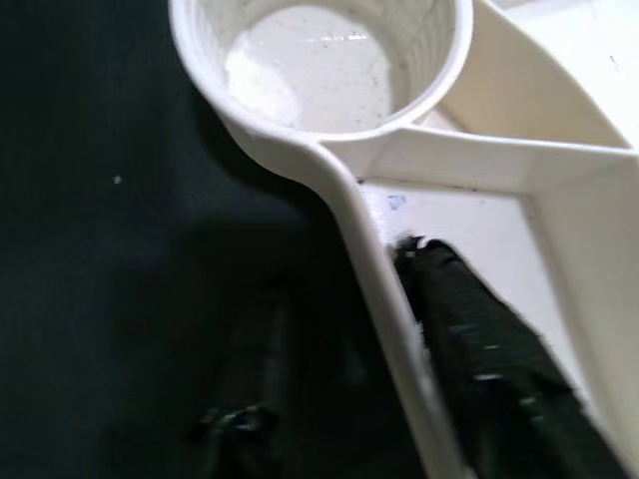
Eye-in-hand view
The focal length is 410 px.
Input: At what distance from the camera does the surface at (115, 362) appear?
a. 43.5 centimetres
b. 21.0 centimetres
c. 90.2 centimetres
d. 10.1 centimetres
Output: d.
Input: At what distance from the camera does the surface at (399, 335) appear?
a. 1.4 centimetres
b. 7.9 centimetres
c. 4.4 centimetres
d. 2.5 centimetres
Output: b.
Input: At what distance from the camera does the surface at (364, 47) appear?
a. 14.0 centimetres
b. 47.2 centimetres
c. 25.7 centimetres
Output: a.
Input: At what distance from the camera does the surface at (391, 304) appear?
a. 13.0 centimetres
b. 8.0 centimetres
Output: b.
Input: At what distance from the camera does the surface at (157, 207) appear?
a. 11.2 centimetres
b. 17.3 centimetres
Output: a.
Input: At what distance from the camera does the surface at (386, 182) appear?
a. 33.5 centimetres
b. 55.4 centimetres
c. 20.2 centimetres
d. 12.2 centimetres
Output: d.
